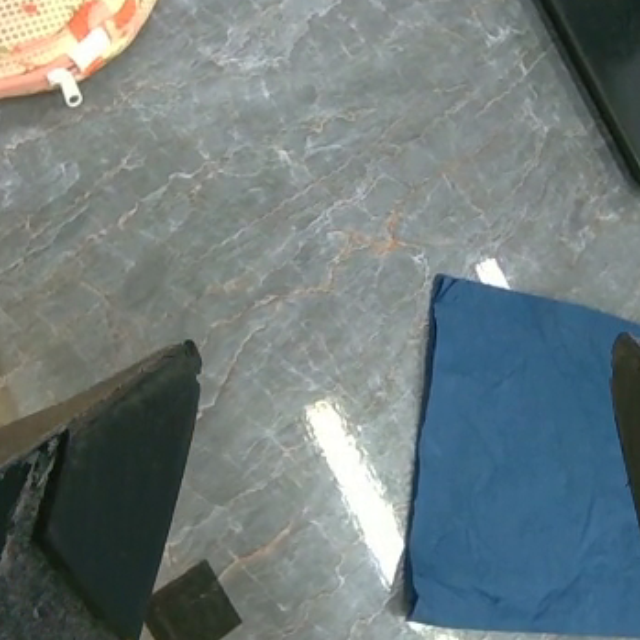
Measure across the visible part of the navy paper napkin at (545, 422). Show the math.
Real size ≈ 19.9 cm
Edge pixels: (533, 632), (552, 301)
Size in pixels = √((552 − 533)² + (632 − 301)²) = 332 px
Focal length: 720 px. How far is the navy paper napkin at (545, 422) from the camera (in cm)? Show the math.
Distance = focal length × real size / size in pixels = 720 × 19.9 / 332 = 43.2 cm
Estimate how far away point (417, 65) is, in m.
0.475
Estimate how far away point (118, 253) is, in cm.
37.0
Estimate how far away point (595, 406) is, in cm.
46.6
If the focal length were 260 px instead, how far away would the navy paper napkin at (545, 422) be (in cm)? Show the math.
Distance = focal length × real size / size in pixels = 260 × 19.9 / 332 = 15.6 cm
